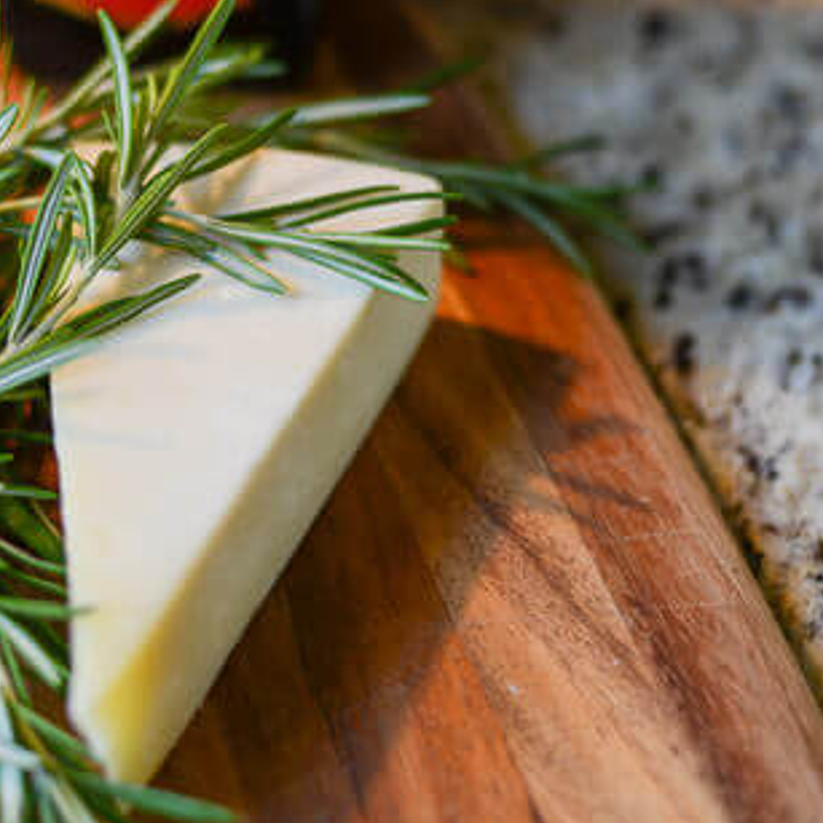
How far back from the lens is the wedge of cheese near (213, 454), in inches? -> The depth is 11.4 inches.
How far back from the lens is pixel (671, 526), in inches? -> The depth is 12.4 inches.
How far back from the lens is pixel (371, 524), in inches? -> The depth is 12.5 inches.
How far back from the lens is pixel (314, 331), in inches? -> The depth is 11.9 inches.
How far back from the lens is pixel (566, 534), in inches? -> The depth is 12.4 inches.
